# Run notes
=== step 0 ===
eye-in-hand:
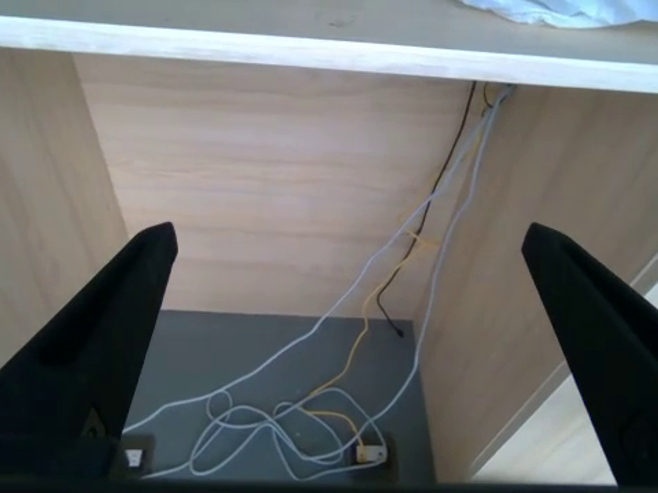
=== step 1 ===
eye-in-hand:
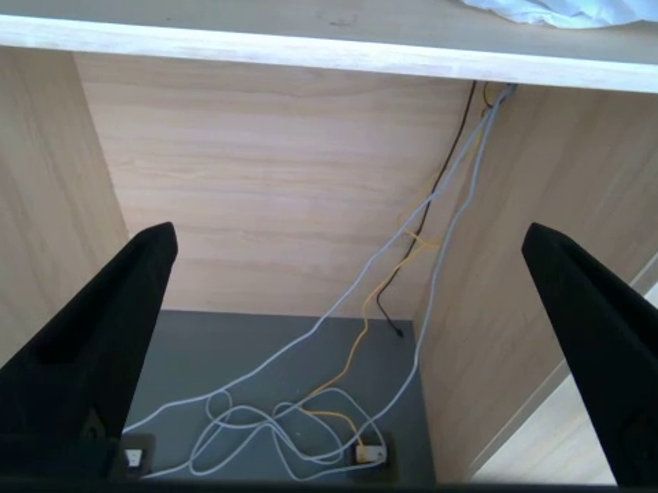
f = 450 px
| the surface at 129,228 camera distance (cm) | 115.7 |
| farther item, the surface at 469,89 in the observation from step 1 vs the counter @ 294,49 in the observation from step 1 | surface at 469,89 in the observation from step 1 |
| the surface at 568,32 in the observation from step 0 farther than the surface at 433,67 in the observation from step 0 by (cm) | 5.6 |
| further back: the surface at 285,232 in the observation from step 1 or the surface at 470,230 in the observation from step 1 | surface at 285,232 in the observation from step 1 |
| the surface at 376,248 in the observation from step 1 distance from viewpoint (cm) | 120.9 |
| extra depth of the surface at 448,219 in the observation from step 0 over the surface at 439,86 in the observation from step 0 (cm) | 22.7 |
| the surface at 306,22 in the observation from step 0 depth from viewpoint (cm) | 24.9 |
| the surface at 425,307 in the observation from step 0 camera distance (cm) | 129.2 |
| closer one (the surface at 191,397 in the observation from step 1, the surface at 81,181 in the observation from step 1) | surface at 81,181 in the observation from step 1 |
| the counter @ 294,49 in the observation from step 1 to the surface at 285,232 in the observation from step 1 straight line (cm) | 94.4 |
